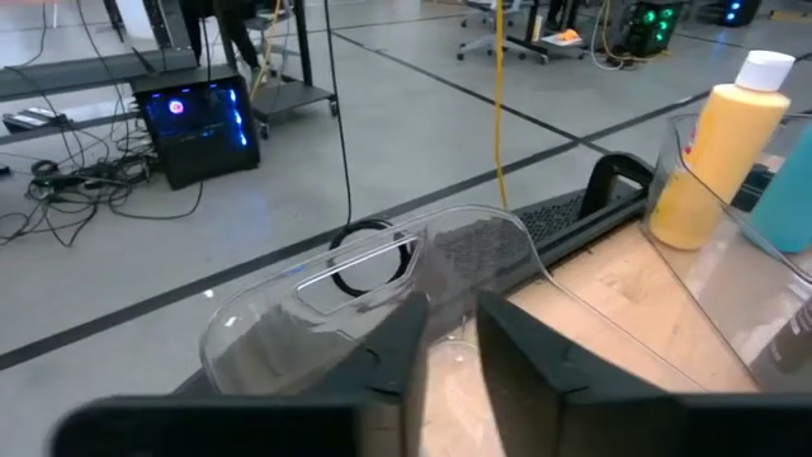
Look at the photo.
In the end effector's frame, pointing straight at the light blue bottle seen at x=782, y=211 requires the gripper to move down.
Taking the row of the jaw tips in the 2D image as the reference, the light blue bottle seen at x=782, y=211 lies above it.
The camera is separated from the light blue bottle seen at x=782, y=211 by 14.2 inches.
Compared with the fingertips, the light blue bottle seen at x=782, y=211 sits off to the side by 12.6 inches right.
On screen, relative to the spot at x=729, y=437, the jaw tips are higher.
